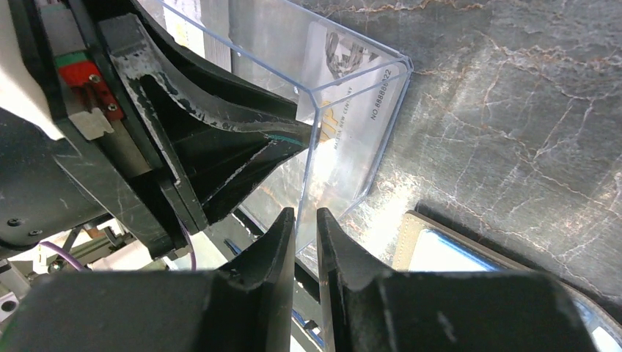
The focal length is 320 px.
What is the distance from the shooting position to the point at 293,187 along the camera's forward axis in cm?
25.1

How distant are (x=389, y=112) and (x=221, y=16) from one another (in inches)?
5.65

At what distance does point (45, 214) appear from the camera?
0.10 metres

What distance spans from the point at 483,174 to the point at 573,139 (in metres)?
0.03

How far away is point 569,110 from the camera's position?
0.10 meters

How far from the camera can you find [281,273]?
75mm

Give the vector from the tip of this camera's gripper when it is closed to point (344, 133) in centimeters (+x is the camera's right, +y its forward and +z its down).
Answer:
(2.1, 3.1, -4.2)

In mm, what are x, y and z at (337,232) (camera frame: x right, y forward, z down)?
(10, 110, 19)

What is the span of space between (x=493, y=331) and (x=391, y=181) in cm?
14.9

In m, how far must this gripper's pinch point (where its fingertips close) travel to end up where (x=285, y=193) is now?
0.12

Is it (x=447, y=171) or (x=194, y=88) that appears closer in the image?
(x=194, y=88)

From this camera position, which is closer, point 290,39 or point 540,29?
point 540,29

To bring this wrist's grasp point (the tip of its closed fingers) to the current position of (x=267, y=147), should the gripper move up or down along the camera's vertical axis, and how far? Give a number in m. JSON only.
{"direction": "up", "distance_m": 0.033}

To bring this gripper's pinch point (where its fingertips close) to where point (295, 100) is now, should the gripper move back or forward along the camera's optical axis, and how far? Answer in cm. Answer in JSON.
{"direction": "forward", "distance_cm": 5.2}

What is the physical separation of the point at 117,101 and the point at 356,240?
0.17 meters

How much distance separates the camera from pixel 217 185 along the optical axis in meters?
0.15

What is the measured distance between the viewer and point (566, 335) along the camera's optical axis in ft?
0.10

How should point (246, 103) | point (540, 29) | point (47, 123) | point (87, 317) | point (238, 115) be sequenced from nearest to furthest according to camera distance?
point (87, 317) < point (47, 123) < point (540, 29) < point (238, 115) < point (246, 103)

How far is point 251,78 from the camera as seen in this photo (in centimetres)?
22.7

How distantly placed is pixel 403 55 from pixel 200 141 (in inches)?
3.76

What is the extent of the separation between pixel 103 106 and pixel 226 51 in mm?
166

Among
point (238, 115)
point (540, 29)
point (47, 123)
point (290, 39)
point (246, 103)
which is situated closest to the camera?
point (47, 123)

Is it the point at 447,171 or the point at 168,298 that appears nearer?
the point at 168,298

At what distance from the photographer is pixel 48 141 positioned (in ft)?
0.30

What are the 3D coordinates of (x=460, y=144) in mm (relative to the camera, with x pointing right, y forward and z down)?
(66, 138, -14)

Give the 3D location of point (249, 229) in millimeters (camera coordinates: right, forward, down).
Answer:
(-68, 357, 58)

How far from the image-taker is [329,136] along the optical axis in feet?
0.62
